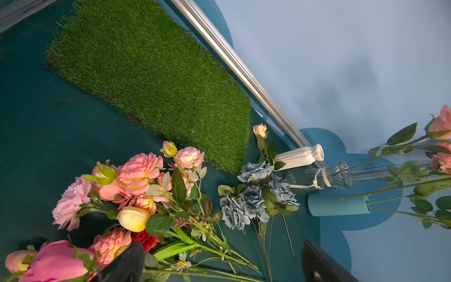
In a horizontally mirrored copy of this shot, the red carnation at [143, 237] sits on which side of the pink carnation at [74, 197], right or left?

left

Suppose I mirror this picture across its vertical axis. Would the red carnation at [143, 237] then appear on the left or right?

right

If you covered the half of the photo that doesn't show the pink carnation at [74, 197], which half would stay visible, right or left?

left

